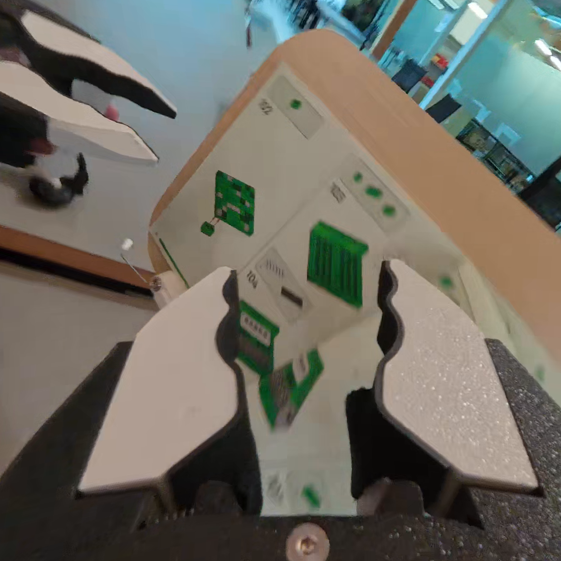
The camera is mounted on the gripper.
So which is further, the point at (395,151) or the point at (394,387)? point at (395,151)
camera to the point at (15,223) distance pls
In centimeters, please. 42
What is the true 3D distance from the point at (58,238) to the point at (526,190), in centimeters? 174
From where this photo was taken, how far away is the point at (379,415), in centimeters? 7
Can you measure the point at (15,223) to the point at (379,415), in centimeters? 47
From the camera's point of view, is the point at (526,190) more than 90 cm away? yes
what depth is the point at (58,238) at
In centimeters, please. 44
